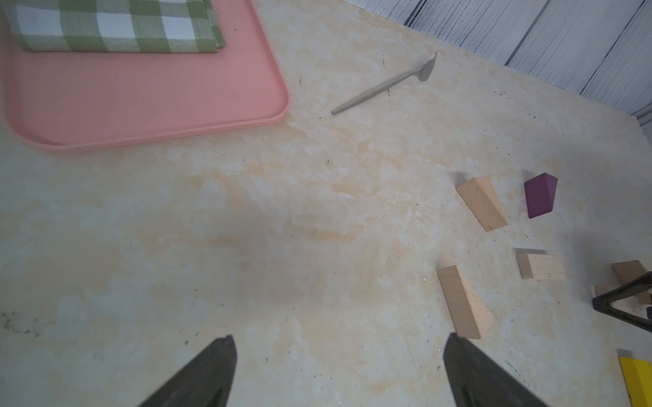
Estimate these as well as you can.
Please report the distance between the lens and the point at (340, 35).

roughly 32.9cm

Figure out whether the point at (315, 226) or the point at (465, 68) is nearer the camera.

the point at (315, 226)

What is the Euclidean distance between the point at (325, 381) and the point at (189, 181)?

roughly 19.5cm

